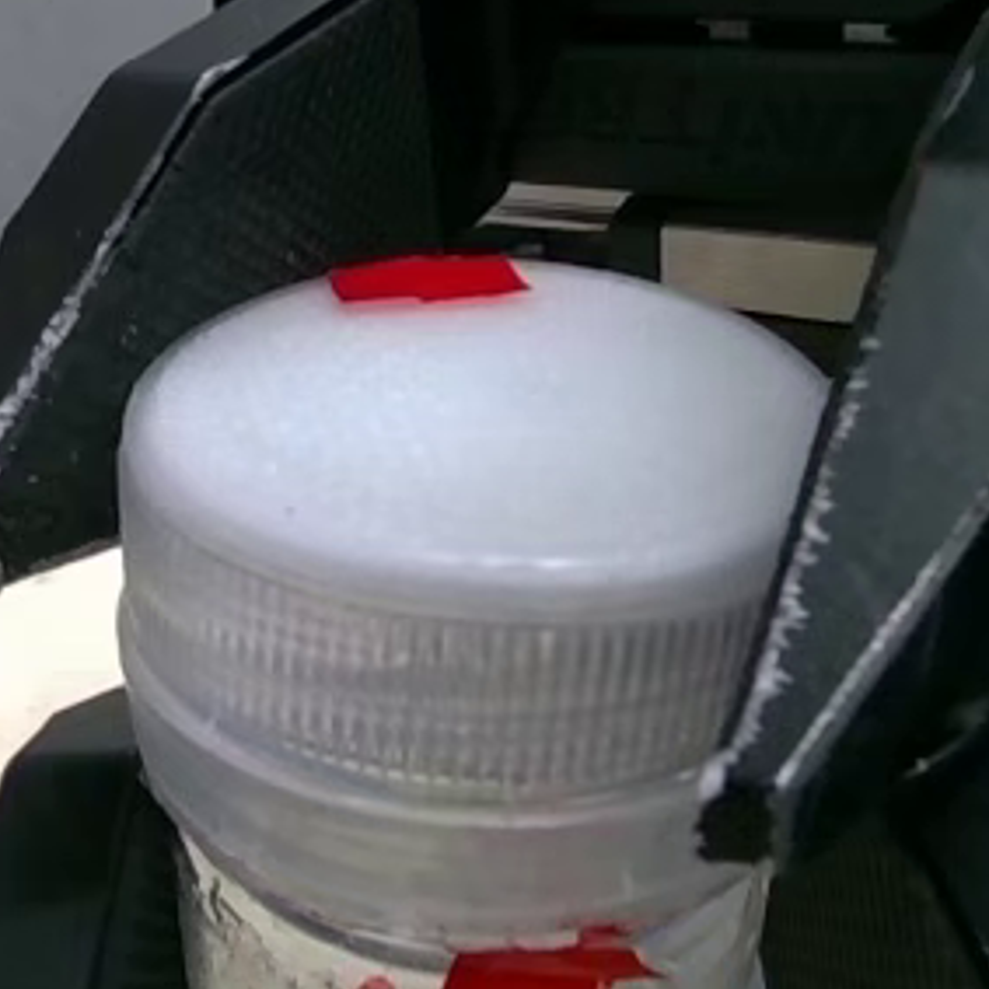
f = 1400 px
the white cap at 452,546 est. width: 0.03 m
